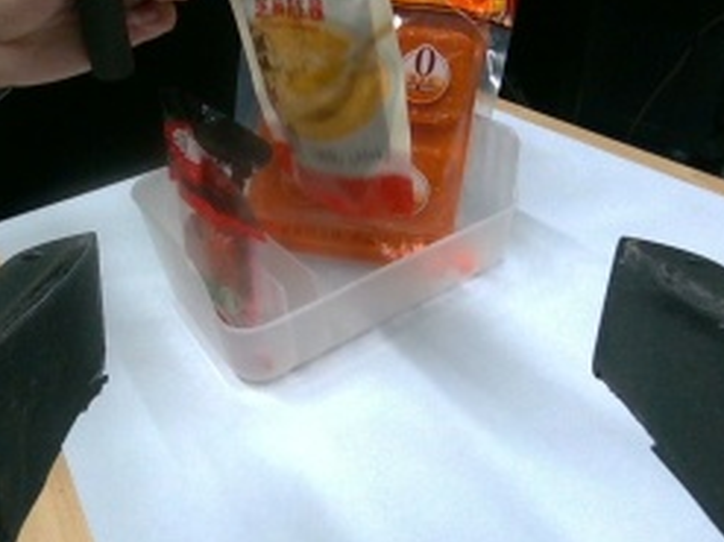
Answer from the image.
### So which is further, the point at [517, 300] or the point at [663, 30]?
The point at [663, 30].

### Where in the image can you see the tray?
[356, 288]

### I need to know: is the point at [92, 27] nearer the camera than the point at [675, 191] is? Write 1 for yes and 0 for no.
1

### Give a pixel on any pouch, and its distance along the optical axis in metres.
[320, 36], 0.235 m

